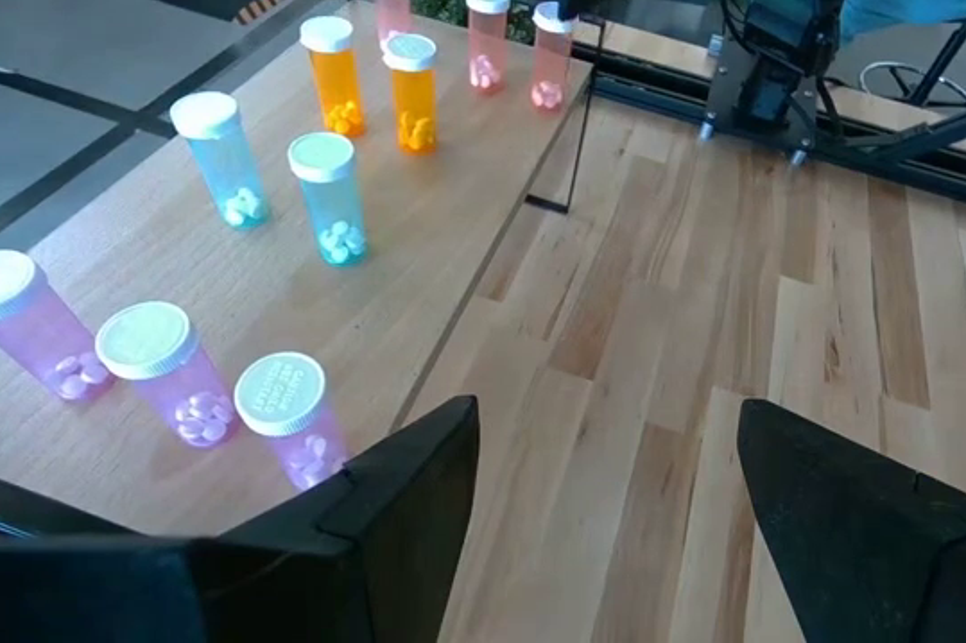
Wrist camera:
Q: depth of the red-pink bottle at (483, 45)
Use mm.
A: Maybe 381 mm.
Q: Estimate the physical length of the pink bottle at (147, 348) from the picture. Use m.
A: close to 0.059 m
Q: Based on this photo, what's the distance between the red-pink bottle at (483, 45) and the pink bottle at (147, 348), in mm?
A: My estimate is 287 mm.
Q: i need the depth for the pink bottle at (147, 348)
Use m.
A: I'd say 0.181 m.
